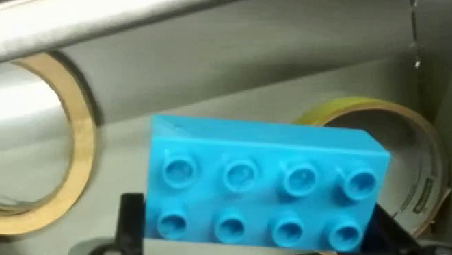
What width must the gripper clear to close on the light blue brick seen at (264, 188)?
~0.037 m
What's your best estimate of how long the light blue brick seen at (264, 188) is?
~0.067 m
What is the distance between the camera and the light blue brick seen at (264, 188)?
~0.146 m
Estimate the camera's range to the yellow tape roll seen at (429, 163).
~0.256 m
If I drew a straight line from the yellow tape roll seen at (429, 163) to the light blue brick seen at (264, 188), how long would it be?
~0.155 m
